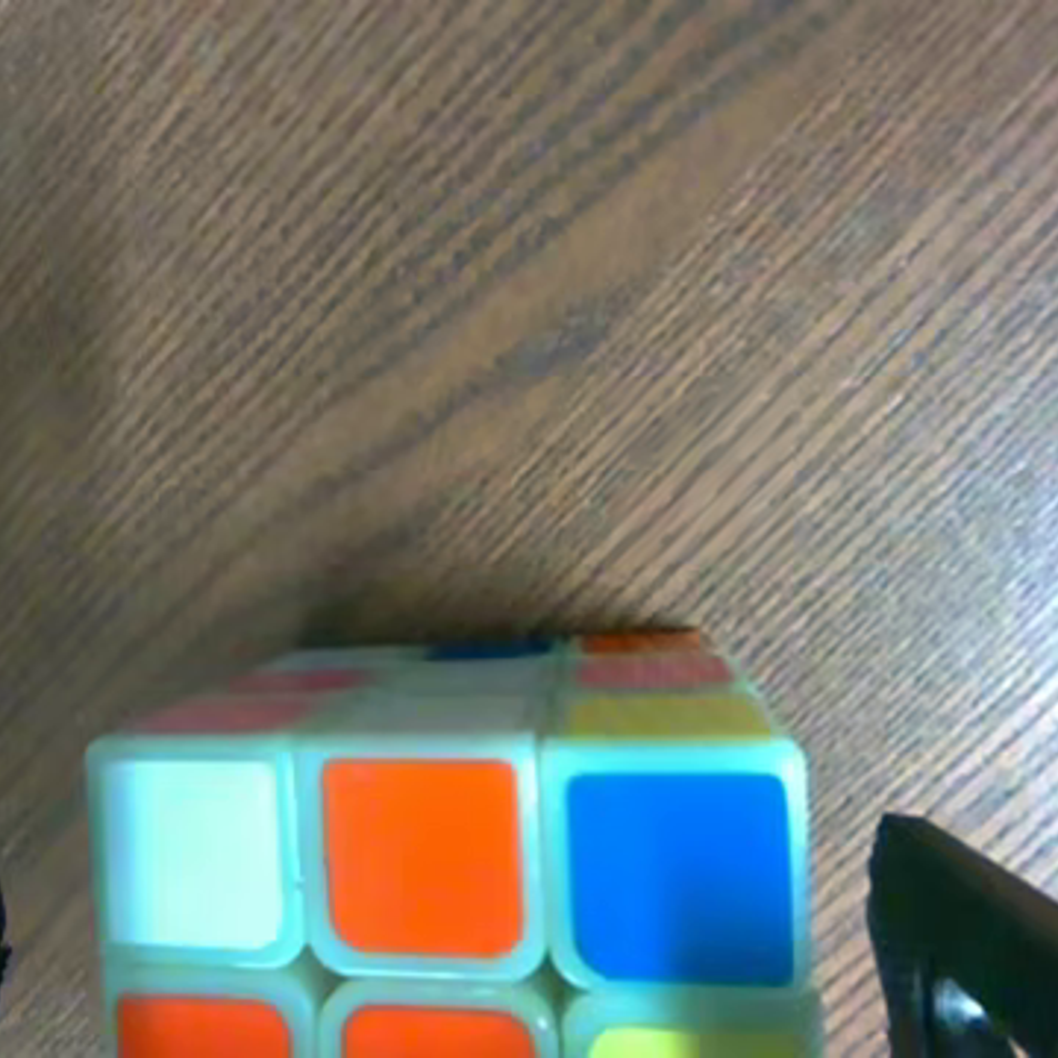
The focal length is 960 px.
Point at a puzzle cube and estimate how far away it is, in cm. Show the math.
Position in the image: (674, 777)
Edges: (545, 812), (806, 812)
Span in pixels = 806 - 545 = 261 px
Physical span: about 1.8 cm
Distance from the camera = focal length * physical span / span in pixels = 960 * 1.8 / 261 = 6.6 cm
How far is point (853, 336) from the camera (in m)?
0.117
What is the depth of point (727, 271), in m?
0.120
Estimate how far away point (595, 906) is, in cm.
6.9
